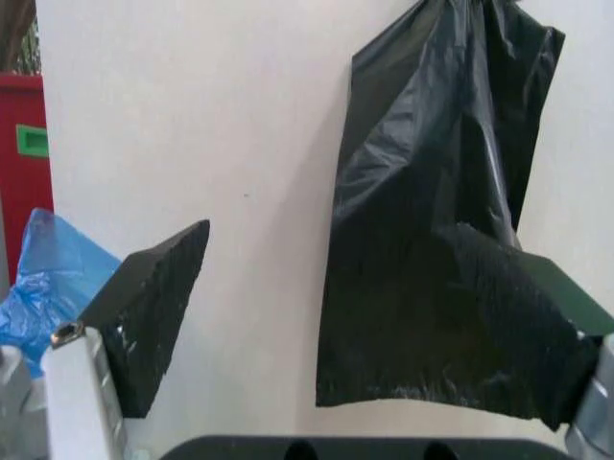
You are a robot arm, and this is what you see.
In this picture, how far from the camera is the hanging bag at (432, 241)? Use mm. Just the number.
376
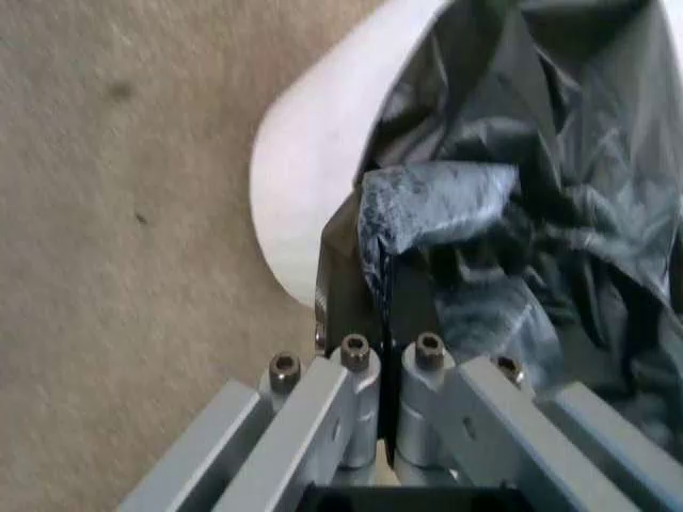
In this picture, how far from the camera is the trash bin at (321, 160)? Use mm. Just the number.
286
